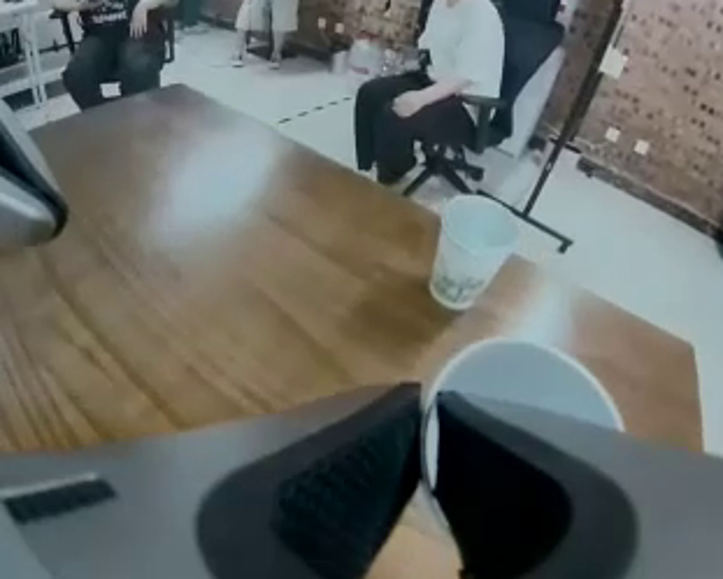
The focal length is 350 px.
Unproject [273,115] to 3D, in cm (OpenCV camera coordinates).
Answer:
(-62.4, -112.6, 214.4)

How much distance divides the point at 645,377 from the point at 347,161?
72.01 inches

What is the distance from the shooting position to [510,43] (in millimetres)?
1218

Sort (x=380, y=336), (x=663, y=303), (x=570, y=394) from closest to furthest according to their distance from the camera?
(x=570, y=394), (x=380, y=336), (x=663, y=303)

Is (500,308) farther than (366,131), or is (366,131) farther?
(366,131)

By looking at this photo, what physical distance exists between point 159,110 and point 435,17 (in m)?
1.328

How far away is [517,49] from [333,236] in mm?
1470

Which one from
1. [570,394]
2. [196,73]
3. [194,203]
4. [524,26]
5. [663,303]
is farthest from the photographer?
[196,73]

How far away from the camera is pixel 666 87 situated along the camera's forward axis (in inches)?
60.02

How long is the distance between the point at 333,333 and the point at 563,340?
0.231 m

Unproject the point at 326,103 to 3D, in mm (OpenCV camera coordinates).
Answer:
(-297, -1356, 2372)

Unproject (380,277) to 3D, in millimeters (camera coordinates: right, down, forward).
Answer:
(19, -11, 363)

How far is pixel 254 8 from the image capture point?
7.639 ft

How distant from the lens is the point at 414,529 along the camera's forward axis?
0.223 meters

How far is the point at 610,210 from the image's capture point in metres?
1.900

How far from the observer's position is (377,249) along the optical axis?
391 mm

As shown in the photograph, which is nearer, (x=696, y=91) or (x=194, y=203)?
(x=194, y=203)

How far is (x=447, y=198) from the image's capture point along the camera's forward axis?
1728 millimetres

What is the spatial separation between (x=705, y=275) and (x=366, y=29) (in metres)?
3.042

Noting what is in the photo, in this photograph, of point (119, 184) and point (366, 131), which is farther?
point (366, 131)

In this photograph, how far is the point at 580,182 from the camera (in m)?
2.091

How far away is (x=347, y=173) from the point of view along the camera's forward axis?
1.578ft

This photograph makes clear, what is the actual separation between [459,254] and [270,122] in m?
2.169
